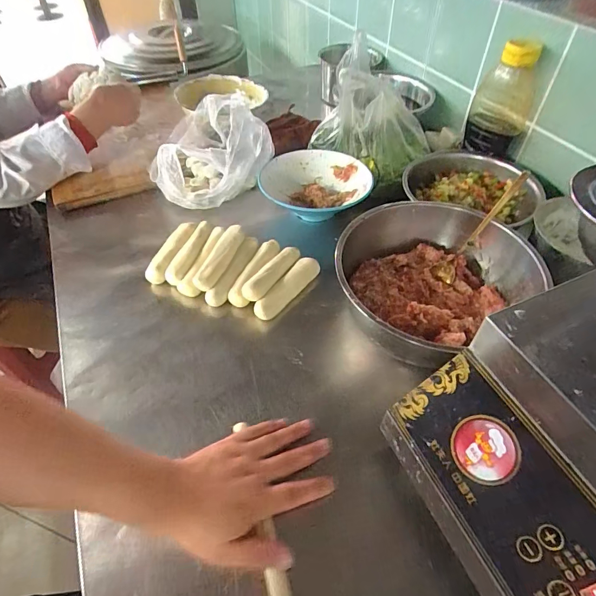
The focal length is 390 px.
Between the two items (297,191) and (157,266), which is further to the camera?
(297,191)

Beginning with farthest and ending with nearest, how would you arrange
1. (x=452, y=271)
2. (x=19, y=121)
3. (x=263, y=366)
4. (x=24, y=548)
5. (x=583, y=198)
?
(x=24, y=548)
(x=19, y=121)
(x=452, y=271)
(x=263, y=366)
(x=583, y=198)

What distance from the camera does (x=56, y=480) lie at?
0.32 metres

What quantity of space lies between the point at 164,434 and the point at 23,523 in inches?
45.35

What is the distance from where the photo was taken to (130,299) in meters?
0.61

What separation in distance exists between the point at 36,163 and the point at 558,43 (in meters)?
0.92

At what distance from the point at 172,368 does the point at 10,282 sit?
25.21 inches

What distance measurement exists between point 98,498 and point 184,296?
1.035ft

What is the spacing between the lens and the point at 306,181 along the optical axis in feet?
2.45

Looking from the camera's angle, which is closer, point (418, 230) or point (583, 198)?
point (583, 198)

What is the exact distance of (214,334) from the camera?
56.3 centimetres

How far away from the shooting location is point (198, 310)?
1.948 ft

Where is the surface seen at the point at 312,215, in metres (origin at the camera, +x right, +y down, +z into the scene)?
(0.026, -0.145, 0.689)

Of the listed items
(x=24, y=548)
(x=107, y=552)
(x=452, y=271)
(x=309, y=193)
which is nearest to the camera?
(x=107, y=552)

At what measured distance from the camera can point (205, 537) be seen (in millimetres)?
354

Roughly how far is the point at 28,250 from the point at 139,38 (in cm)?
80.3

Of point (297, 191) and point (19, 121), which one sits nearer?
point (297, 191)

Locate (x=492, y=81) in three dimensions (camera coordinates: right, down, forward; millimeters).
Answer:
(346, -385, 691)

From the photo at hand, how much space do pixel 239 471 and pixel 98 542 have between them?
15.7 cm

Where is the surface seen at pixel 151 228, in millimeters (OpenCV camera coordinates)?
(-271, -128, 723)

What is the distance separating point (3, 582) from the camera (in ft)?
3.71

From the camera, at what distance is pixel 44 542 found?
1.20 metres

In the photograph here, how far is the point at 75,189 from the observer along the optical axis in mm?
753
